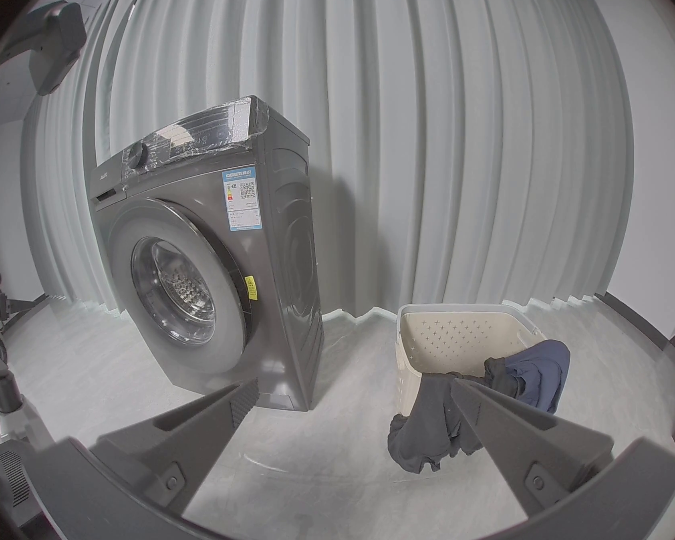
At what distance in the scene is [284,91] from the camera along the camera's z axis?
0.714 metres

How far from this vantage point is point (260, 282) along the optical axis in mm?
413

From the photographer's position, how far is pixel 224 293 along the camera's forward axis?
0.376 meters

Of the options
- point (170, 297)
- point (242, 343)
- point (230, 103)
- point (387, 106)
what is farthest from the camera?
point (387, 106)

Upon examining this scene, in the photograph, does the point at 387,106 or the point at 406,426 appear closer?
the point at 406,426

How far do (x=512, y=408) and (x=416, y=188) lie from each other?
34.99 inches

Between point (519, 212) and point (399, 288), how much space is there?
28.53 inches

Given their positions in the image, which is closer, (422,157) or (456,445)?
(456,445)

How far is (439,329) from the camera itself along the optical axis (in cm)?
56.7

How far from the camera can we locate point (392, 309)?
1082 mm

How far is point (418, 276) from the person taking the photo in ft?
3.372

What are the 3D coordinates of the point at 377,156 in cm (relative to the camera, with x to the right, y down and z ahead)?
(17.1, -49.5, 83.7)

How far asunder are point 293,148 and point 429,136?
63.6cm

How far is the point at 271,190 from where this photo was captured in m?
0.377

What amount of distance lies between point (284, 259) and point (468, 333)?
0.570 meters

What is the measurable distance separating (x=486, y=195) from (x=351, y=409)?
41.16 inches

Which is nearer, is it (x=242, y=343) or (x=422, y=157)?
(x=242, y=343)

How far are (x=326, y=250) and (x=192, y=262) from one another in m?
0.655

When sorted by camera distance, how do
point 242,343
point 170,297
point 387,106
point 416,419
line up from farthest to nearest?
point 387,106 → point 170,297 → point 242,343 → point 416,419

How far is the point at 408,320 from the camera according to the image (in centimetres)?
56.3

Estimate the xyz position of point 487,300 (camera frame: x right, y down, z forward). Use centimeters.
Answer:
(85.9, 17.0, 101.8)

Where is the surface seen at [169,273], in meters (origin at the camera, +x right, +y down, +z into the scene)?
(-0.489, 0.005, 0.513)

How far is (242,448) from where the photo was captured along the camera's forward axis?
480 millimetres
